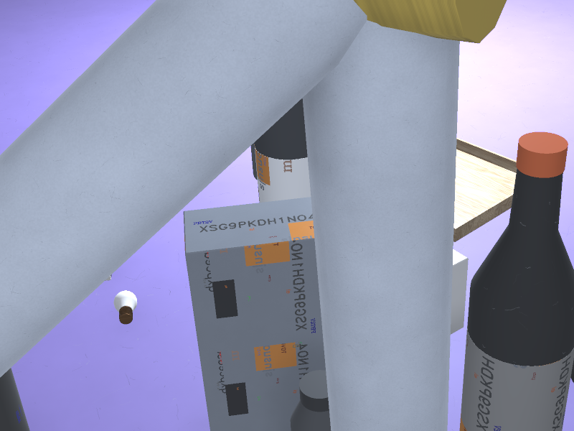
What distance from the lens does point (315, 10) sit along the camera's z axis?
0.894 ft

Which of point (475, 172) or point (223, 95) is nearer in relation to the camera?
point (223, 95)

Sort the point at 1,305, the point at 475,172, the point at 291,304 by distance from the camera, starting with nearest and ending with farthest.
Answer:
the point at 1,305 → the point at 291,304 → the point at 475,172

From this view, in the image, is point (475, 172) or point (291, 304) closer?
point (291, 304)

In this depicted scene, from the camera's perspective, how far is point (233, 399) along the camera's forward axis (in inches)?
26.66

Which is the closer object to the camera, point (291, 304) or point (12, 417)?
point (291, 304)

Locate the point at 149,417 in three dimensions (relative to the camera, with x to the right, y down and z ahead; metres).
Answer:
(-0.124, 0.182, 0.764)

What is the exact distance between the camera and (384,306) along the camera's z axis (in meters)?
0.35

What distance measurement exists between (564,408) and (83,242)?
0.45 metres

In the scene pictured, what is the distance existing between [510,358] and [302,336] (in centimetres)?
16.0

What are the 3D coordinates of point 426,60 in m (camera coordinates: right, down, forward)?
(0.049, -0.054, 0.295)

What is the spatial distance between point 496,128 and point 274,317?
0.69m

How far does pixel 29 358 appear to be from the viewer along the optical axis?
842 millimetres

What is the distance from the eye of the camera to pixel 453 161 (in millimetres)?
336

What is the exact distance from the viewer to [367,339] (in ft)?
1.21

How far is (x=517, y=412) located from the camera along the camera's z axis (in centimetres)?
60.0

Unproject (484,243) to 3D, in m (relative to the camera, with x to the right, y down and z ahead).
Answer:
(0.226, 0.032, 0.969)

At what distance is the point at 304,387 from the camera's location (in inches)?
24.23

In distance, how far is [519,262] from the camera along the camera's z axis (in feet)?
1.82

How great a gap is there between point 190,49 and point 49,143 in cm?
6.0

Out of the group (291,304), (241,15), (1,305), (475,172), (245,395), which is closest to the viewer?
(241,15)

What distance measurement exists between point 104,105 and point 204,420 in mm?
522

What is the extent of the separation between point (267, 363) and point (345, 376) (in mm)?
277
